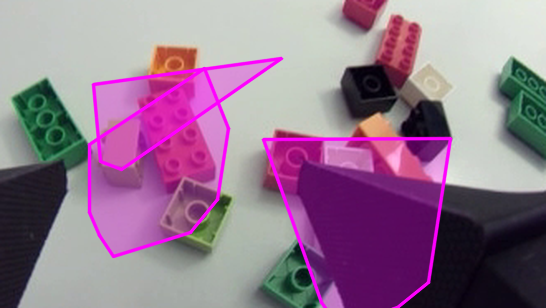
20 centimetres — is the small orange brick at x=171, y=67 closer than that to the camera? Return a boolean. false
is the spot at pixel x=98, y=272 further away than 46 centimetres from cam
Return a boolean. false
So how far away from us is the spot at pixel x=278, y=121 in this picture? The spot at pixel x=278, y=121 sits about 26.0 centimetres away.
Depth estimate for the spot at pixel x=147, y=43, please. Its depth is about 27.6 centimetres.
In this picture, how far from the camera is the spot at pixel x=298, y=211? Around 23.2 centimetres.
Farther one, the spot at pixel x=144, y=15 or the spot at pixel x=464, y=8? the spot at pixel x=464, y=8
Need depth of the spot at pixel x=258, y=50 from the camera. The spot at pixel x=258, y=50 sits about 28.8 centimetres away.
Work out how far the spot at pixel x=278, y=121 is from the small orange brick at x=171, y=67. approx 8.4 centimetres
